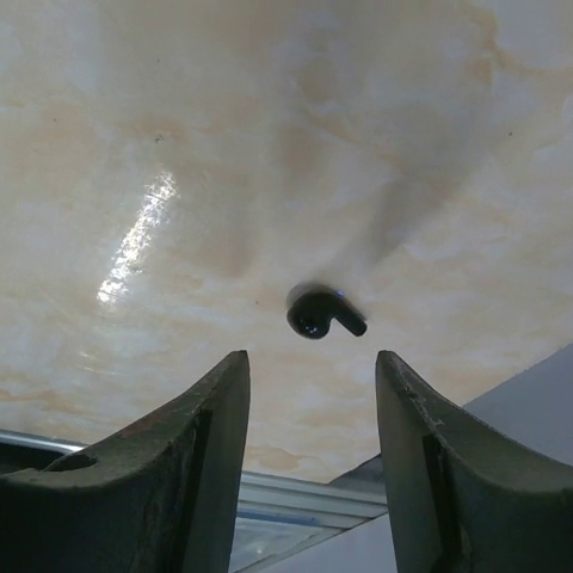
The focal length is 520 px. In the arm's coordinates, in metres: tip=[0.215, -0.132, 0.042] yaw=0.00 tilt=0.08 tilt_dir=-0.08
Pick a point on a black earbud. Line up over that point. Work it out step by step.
Black earbud: pixel (320, 305)
Going straight down, the gripper lands at: (306, 275)
Gap right in the image ~ 0.005 m
Gap up in the image ~ -0.011 m
Image right, in the arm's axes = (cos(yaw), sin(yaw)) = (cos(0.00), sin(0.00)) = (1.000, 0.000)
Image up, in the arm's axes = (-sin(yaw), cos(yaw)) = (0.000, 1.000)
Move = gap right * image right + gap up * image up = 0.005 * (1.000, 0.000) + (-0.011) * (0.000, 1.000) = (0.005, -0.011) m
New position = tip + move = (0.215, -0.132) + (0.005, -0.011) = (0.220, -0.143) m
Distance to move = sqrt(0.005**2 + (-0.011)**2) = 0.012 m
Lined up before the move (within 0.02 m)? 0.012 < 0.02, so yes
